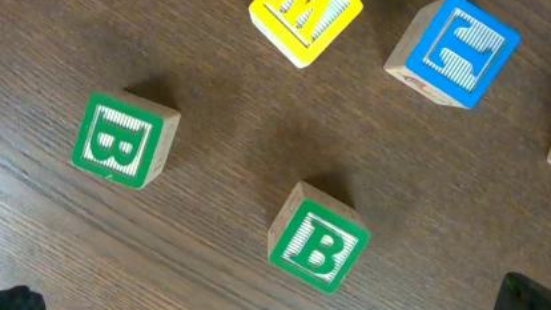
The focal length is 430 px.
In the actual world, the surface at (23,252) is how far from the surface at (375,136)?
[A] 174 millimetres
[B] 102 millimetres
[A] 174 millimetres
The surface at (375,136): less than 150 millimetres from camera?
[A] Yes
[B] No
[B] No
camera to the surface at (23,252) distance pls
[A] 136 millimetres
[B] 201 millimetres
[B] 201 millimetres
